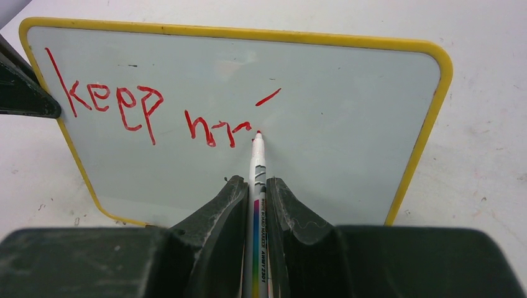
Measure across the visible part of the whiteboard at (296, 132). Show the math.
Real size: about 30.2 cm
Endpoints: (59, 119), (425, 140)
Size in pixels = sqrt((425 - 59)^2 + (140 - 119)^2) = 367 px
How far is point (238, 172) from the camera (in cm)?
23.3
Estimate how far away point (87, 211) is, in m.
0.342
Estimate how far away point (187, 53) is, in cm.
18.4
